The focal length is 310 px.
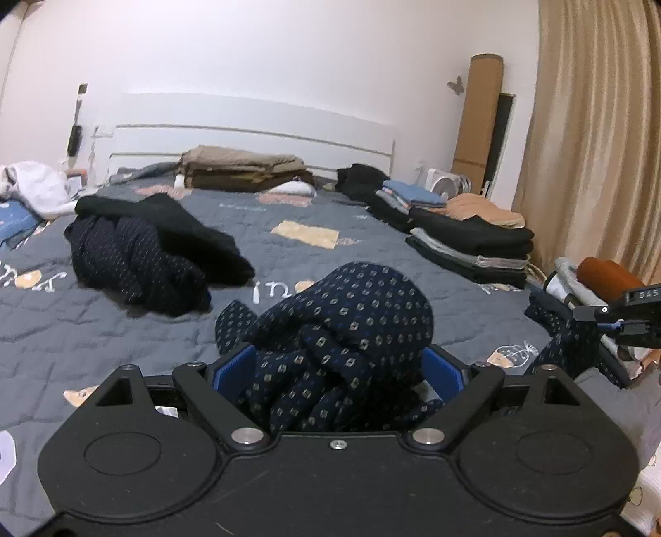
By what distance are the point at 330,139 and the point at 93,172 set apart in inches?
56.74

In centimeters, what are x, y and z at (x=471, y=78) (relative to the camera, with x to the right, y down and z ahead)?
(91.5, -135.2, 169.2)

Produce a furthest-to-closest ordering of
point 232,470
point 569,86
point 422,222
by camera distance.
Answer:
point 569,86 > point 422,222 > point 232,470

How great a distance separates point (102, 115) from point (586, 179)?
2578 mm

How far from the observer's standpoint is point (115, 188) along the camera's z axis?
106.8 cm

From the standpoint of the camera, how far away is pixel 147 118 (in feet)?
4.192

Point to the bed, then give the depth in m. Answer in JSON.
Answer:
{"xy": [123, 330], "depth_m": 0.317}

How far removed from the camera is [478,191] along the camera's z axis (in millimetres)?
1811

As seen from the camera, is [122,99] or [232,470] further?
[122,99]

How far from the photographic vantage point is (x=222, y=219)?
0.875 meters

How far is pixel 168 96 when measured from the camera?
4.192 ft

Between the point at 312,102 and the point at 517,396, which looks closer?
the point at 517,396

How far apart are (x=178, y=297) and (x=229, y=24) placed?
1.724 m

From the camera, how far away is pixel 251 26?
1283mm

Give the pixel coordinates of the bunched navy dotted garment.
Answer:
[339,330]

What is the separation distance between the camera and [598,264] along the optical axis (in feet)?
1.539

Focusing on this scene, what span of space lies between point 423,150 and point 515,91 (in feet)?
2.588

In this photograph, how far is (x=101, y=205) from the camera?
0.407 meters

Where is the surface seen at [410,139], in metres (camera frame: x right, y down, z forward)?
(0.464, -0.888, 1.875)
